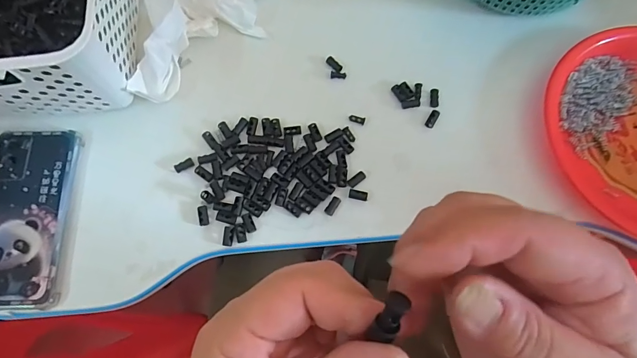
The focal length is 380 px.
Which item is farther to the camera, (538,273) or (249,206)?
(249,206)

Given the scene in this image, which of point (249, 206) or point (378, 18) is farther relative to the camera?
point (378, 18)

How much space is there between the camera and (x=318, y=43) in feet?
1.38

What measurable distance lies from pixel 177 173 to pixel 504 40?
380 millimetres

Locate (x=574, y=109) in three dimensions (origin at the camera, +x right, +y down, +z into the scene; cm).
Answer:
(27.1, -7.3, 40.4)

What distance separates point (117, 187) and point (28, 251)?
9.0cm

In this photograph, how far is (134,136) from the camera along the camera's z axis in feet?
1.27

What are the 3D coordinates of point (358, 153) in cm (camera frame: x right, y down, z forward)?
(4.0, -2.6, 38.5)

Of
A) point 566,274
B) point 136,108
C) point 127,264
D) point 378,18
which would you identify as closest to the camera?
point 566,274

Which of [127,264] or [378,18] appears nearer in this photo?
[127,264]

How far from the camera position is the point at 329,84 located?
40.8cm

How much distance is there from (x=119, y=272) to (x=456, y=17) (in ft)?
1.46

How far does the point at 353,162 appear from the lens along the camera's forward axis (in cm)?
38.1

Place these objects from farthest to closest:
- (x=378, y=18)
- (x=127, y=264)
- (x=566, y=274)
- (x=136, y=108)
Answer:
(x=378, y=18) → (x=136, y=108) → (x=127, y=264) → (x=566, y=274)

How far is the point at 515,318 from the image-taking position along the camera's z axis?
11.9 cm

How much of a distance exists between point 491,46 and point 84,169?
1.475 feet

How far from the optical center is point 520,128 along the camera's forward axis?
0.38 m

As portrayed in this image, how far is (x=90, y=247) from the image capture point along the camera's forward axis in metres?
0.36

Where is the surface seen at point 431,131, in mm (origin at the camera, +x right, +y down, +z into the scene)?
(117, -49, 396)

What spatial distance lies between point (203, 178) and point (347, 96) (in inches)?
6.70

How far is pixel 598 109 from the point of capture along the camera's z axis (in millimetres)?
407

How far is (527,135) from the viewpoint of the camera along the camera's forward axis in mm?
378

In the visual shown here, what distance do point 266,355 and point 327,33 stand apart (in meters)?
0.37
